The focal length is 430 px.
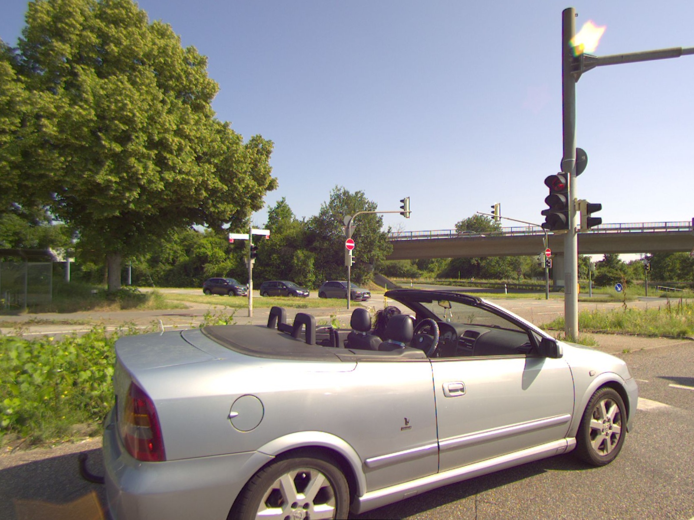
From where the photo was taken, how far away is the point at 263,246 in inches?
1972

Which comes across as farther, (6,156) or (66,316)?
(6,156)

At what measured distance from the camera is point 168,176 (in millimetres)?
17738

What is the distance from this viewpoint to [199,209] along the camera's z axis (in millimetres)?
23317

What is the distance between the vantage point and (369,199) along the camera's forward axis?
52552mm

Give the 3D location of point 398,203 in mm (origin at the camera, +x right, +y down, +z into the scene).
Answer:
(3097, -3229, 25263)

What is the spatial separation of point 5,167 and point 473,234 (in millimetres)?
46319

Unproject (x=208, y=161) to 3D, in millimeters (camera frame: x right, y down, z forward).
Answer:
(-5757, -3939, 18114)

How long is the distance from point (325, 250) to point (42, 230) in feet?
85.4

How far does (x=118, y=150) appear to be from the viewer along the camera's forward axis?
17.0m

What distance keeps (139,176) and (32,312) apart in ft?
21.9

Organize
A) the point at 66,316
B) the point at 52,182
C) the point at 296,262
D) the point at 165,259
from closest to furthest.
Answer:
the point at 66,316, the point at 52,182, the point at 296,262, the point at 165,259

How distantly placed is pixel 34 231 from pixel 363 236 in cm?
2942

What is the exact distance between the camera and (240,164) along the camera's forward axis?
2002 centimetres

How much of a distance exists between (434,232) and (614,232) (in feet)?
70.1

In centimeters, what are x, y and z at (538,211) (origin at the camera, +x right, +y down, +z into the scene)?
(413, -100, 903)

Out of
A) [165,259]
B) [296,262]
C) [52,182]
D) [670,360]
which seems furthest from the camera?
[165,259]

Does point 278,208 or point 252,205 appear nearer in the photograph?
point 252,205

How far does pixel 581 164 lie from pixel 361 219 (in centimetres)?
4267

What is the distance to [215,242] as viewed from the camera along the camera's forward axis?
181 ft

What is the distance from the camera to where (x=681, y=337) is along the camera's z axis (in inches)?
353

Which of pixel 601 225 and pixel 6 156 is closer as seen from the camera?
pixel 6 156

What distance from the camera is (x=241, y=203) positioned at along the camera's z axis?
21.2 m
